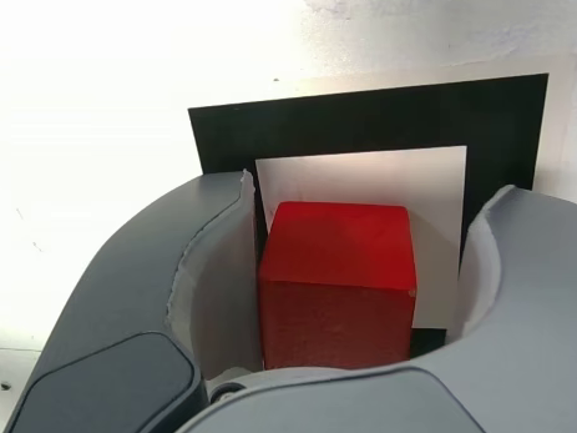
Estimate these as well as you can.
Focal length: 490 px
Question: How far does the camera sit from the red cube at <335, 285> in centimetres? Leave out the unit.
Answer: 12.6

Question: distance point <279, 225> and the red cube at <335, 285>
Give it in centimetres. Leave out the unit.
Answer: 2.9

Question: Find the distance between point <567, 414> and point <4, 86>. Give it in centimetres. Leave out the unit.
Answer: 16.7

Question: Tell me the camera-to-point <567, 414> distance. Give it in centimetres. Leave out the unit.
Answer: 5.9

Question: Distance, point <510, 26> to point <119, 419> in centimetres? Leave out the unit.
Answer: 12.2

